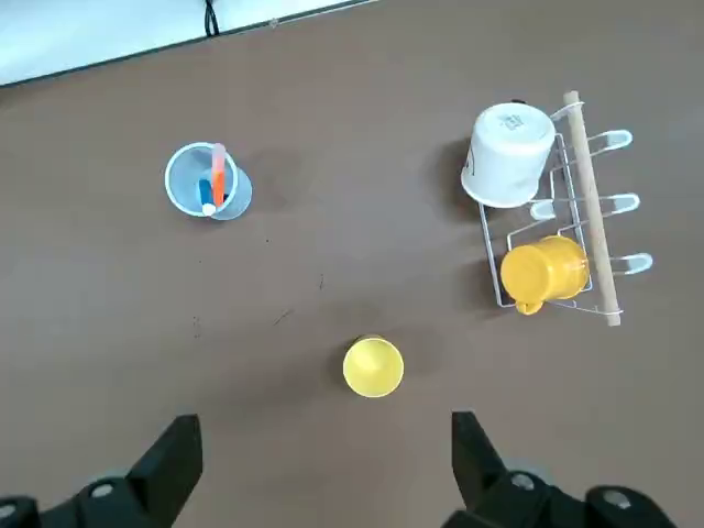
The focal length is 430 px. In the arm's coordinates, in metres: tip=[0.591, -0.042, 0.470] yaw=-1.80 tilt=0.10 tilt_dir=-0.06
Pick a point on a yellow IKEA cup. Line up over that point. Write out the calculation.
Yellow IKEA cup: at (546, 270)
Going straight down, the gripper lands at: (354, 299)
Offset right in the image ~ 0.208 m
Offset up in the image ~ 0.043 m
Image right, in the arm's axes = (cos(yaw), sin(yaw)) = (cos(-1.80), sin(-1.80)) = (-0.227, -0.974)
Image up, in the arm's axes = (-sin(yaw), cos(yaw)) = (0.974, -0.227)
Move = offset right * image right + offset up * image up = 0.208 * (-0.227, -0.974) + 0.043 * (0.974, -0.227) = (-0.005, -0.212) m
Goal = tip + move = (0.591, -0.042) + (-0.005, -0.212) = (0.586, -0.254) m
Length of the move = sqrt((-0.005)**2 + (-0.212)**2) = 0.212 m
Lined up before moving (within 0.02 m)? 0.212 >= 0.02, so no
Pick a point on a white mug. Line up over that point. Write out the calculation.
White mug: at (512, 134)
Going straight down, the gripper lands at: (354, 299)
Offset right in the image ~ 0.174 m
Offset up in the image ~ 0.188 m
Image right, in the arm's axes = (cos(yaw), sin(yaw)) = (cos(-1.80), sin(-1.80)) = (-0.227, -0.974)
Image up, in the arm's axes = (-sin(yaw), cos(yaw)) = (0.974, -0.227)
Move = offset right * image right + offset up * image up = 0.174 * (-0.227, -0.974) + 0.188 * (0.974, -0.227) = (0.144, -0.212) m
Goal = tip + move = (0.591, -0.042) + (0.144, -0.212) = (0.735, -0.254) m
Length of the move = sqrt(0.144**2 + (-0.212)**2) = 0.256 m
Lined up before moving (within 0.02 m)? 0.256 >= 0.02, so no
